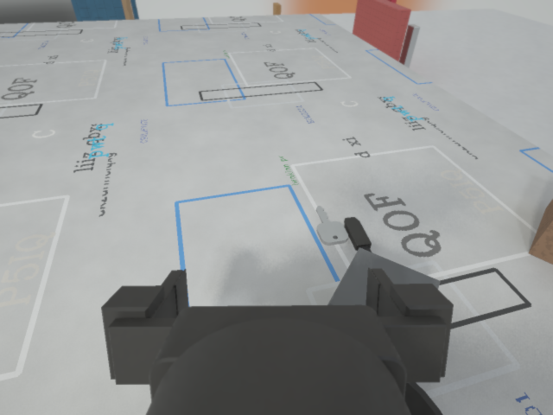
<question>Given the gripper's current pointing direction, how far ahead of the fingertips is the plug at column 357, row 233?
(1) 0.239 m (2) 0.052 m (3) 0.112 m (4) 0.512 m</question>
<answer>3</answer>
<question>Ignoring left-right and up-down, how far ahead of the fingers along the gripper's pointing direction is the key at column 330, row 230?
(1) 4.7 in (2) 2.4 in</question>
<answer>1</answer>
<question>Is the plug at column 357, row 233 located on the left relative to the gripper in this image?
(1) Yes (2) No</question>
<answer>2</answer>
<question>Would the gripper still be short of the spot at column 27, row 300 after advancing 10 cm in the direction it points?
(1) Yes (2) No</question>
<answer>2</answer>
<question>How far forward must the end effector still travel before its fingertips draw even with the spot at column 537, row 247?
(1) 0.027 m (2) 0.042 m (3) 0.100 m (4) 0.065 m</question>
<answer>3</answer>
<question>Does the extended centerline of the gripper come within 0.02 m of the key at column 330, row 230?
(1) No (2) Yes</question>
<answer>1</answer>
